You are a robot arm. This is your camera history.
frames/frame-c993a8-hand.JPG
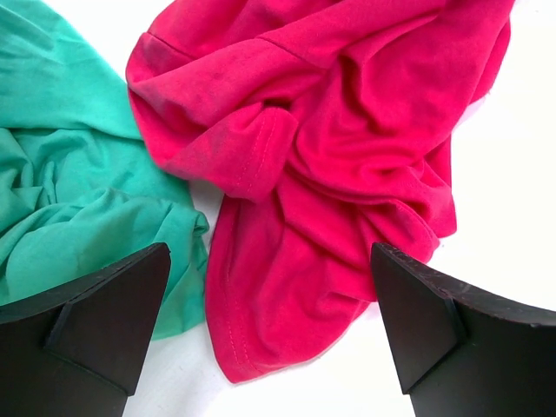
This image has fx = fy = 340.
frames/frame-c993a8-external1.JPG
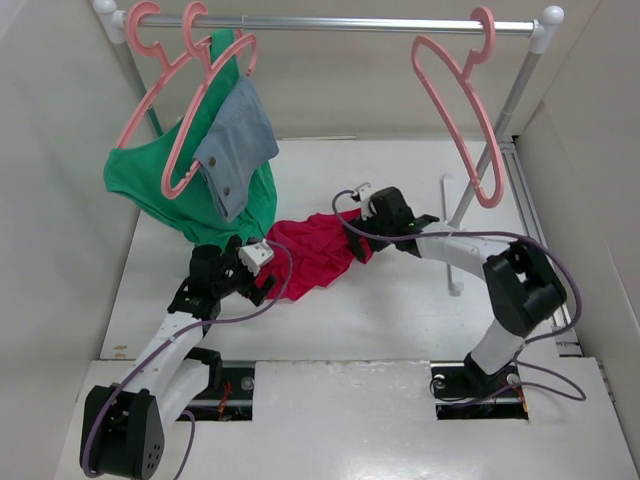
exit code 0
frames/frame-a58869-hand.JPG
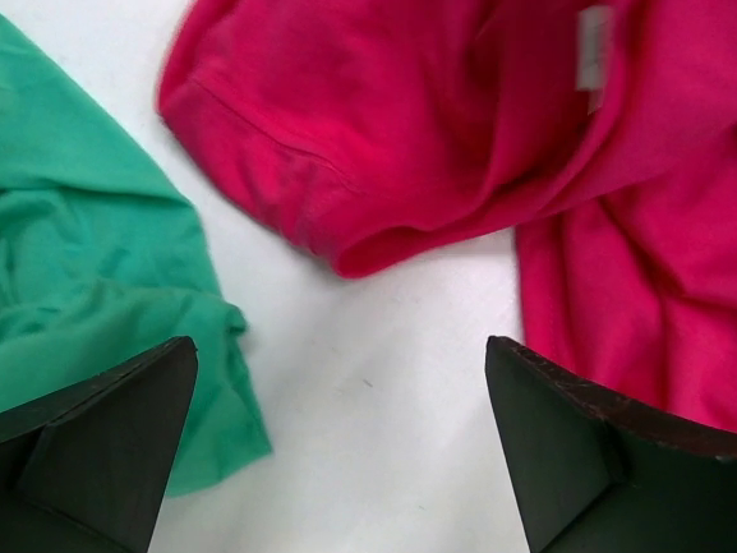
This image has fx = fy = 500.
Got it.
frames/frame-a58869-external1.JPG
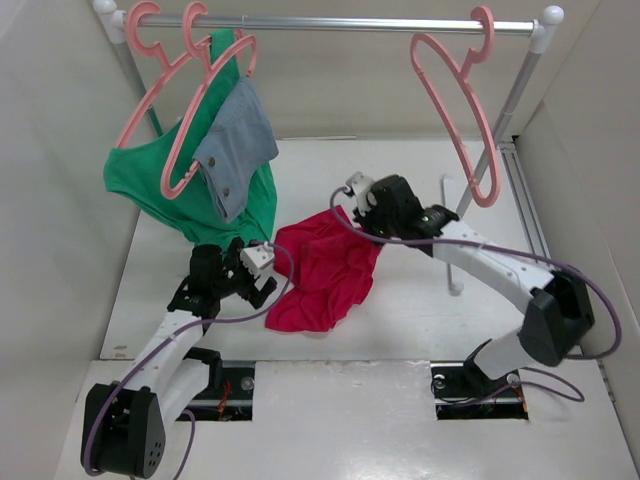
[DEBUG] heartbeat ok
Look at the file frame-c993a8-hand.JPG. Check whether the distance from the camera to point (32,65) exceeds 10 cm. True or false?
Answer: true
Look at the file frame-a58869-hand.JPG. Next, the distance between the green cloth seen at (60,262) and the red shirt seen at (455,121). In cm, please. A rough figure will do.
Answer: 19 cm
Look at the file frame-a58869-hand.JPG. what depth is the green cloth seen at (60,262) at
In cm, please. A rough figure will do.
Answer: 23 cm
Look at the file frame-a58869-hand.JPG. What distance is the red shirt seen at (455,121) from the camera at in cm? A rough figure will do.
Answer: 21 cm
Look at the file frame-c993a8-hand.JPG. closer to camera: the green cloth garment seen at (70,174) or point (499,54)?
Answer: point (499,54)
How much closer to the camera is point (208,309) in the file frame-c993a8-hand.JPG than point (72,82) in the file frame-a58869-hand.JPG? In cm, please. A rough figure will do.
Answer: 4 cm
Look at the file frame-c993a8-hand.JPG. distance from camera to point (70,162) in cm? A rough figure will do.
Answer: 24 cm
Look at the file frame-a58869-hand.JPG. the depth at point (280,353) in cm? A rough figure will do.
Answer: 22 cm
